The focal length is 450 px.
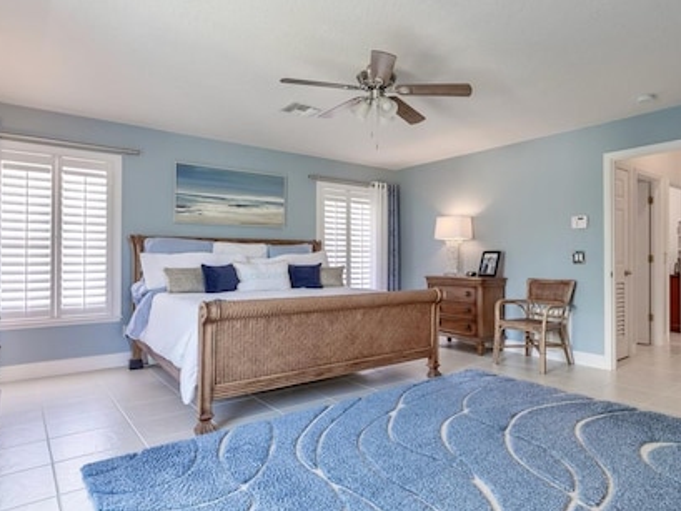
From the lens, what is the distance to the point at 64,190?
4.62 m

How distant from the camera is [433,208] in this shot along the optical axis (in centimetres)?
611

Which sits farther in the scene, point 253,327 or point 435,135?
point 435,135

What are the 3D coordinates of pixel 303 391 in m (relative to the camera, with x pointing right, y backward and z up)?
(-0.26, -3.71, -1.10)

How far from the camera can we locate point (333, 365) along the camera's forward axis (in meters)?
3.46

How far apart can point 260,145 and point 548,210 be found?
11.2ft

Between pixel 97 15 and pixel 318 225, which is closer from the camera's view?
pixel 97 15

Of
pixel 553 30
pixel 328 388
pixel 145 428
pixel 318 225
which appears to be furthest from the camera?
pixel 318 225

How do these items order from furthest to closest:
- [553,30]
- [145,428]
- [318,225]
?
[318,225] → [145,428] → [553,30]

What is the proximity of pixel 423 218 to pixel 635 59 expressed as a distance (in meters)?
3.74

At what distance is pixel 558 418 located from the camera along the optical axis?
2717mm

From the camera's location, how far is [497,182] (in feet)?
17.1

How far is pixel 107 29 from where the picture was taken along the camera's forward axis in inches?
113

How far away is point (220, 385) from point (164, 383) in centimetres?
142

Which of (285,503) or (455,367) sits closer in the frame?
(285,503)

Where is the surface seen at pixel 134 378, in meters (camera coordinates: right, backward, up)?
(-1.78, -4.36, -1.10)

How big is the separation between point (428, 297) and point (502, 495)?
2194 mm

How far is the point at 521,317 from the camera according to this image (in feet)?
16.3

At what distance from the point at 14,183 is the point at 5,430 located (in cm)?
226

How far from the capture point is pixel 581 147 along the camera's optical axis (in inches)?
169

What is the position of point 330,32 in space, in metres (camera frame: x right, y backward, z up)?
(-0.04, -2.69, 1.31)

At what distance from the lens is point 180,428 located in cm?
302

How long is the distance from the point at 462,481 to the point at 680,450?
1281 mm
